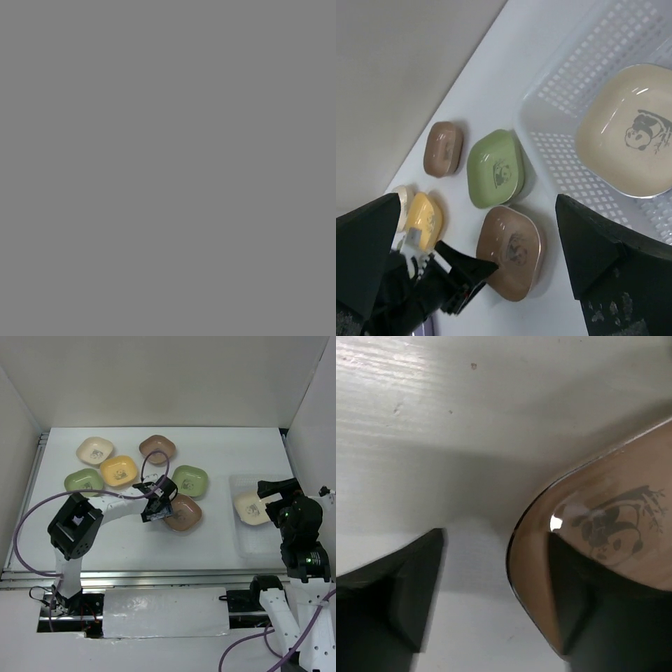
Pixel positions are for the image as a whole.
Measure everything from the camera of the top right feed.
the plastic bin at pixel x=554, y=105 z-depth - 40 centimetres
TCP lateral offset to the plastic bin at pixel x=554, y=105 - 10 centimetres to the right
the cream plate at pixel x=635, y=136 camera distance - 35 centimetres
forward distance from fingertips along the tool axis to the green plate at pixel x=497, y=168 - 28 centimetres
